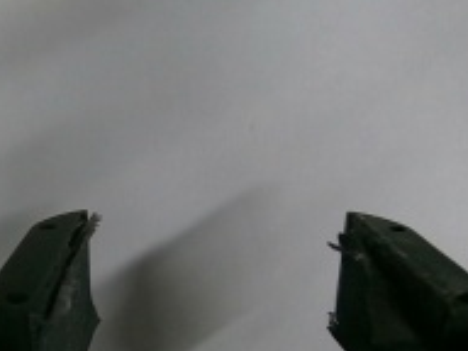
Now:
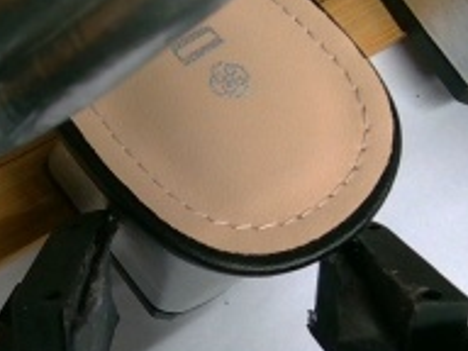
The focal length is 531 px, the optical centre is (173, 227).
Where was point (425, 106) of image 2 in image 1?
out of view
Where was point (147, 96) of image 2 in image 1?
out of view
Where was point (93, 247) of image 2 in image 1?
on the gripper
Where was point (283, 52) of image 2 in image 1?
out of view
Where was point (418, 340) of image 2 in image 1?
on the gripper
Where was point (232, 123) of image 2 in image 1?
out of view
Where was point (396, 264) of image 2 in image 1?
on the gripper
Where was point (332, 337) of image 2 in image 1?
on the gripper
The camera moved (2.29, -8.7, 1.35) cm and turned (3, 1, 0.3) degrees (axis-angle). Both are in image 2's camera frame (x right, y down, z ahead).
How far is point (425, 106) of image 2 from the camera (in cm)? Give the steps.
Same point in image 1: out of view, so can't triangulate
Depth ≈ 16.8 cm
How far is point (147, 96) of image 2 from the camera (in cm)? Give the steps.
Same point in image 1: out of view, so can't triangulate
Depth ≈ 7.3 cm
